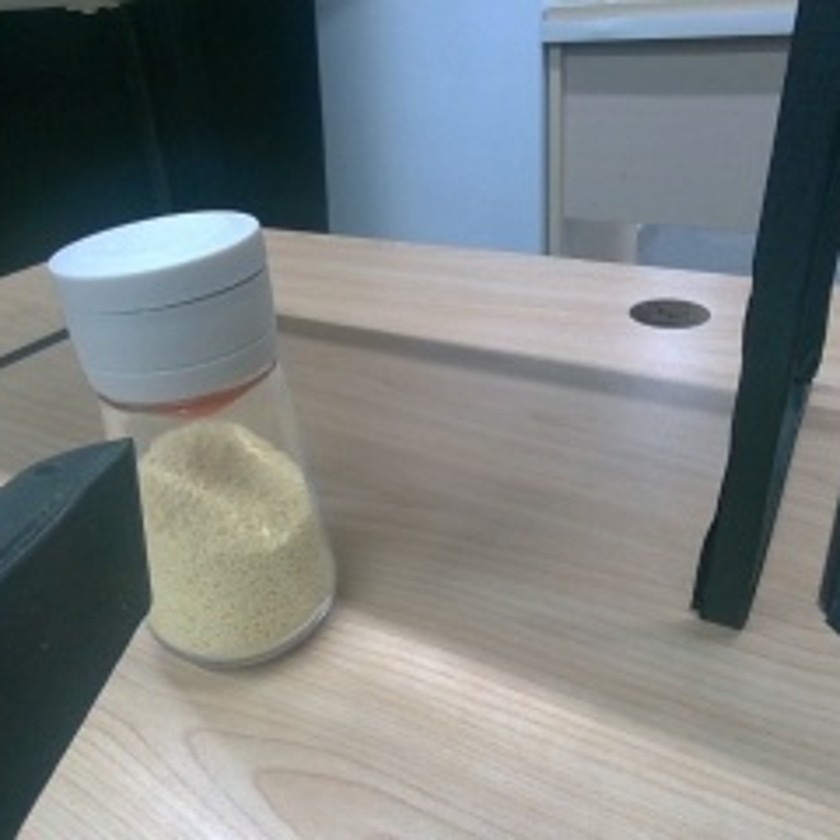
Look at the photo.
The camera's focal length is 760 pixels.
width across the white cap: 64 millimetres
the white cap camera distance: 233 millimetres
